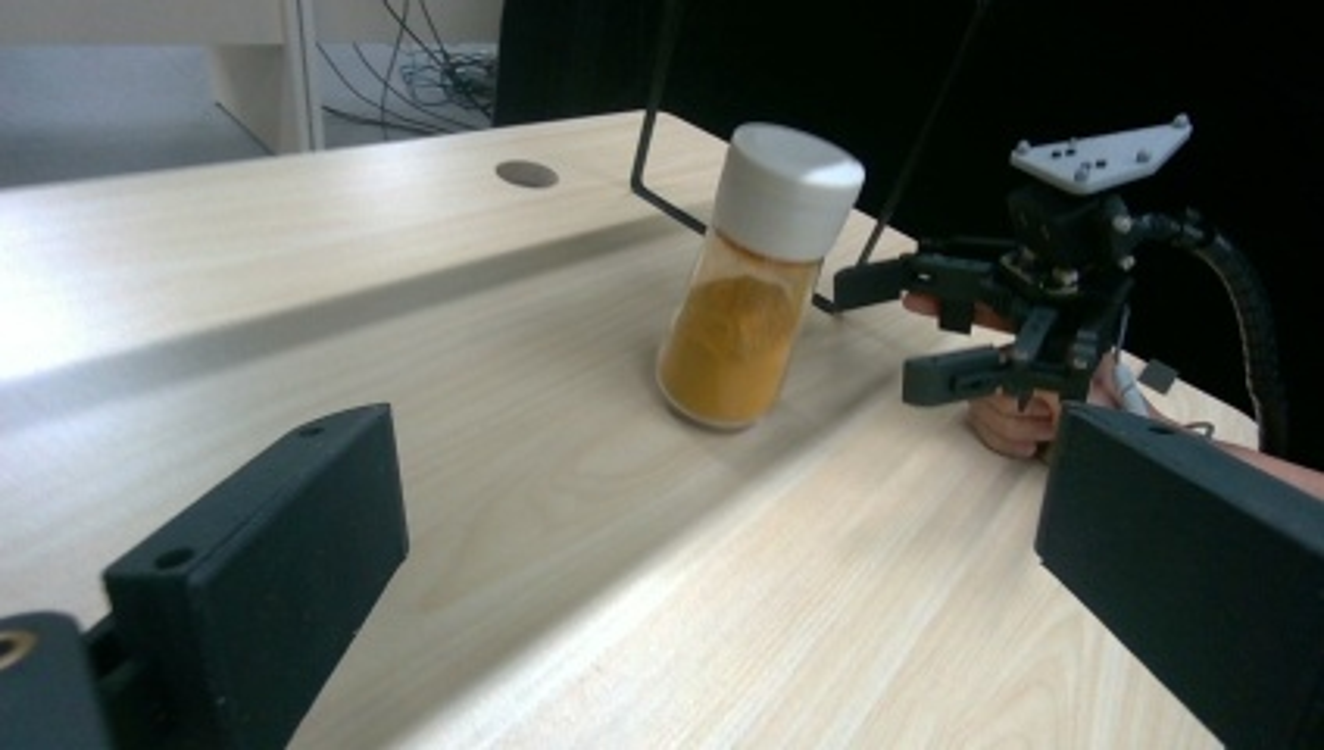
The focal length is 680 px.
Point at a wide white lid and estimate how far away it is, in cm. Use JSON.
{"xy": [788, 189], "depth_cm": 26.8}
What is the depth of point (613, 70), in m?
1.310
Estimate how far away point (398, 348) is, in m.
0.334
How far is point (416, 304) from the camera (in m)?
0.365
